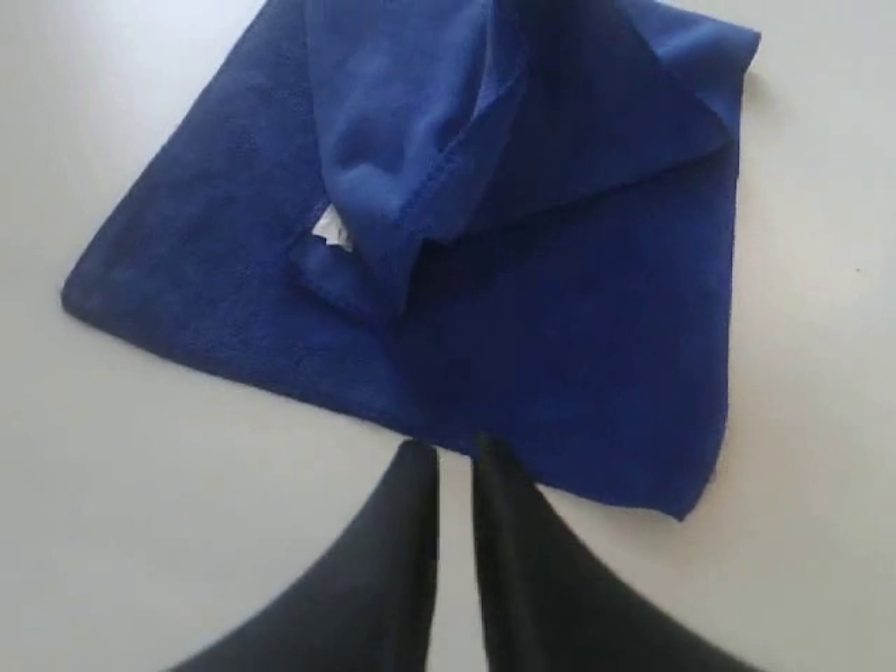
Laterally, the small white tag lies away from the gripper tips by 5.5 cm left.
Measured along the approach axis, the fingertips are short of the small white tag by 21.3 cm.
